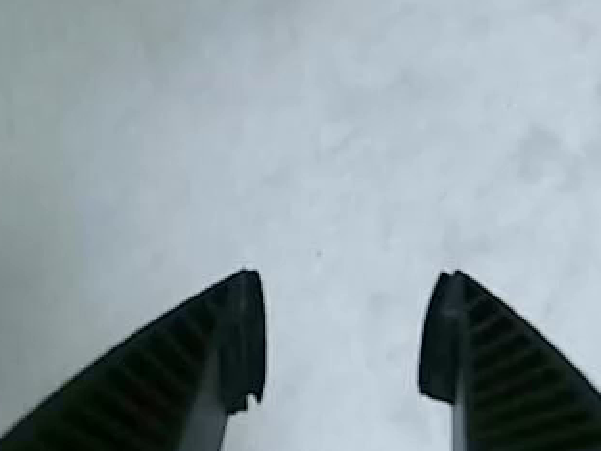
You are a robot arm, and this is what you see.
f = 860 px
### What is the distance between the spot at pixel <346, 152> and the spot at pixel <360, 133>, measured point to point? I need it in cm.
0.6 centimeters

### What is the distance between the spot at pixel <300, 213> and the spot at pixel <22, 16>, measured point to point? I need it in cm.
8.6 centimeters

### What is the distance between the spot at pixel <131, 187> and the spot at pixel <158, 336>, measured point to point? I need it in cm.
10.7 centimeters

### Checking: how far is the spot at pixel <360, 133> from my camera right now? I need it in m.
0.224 meters

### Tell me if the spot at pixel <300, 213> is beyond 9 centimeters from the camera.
yes

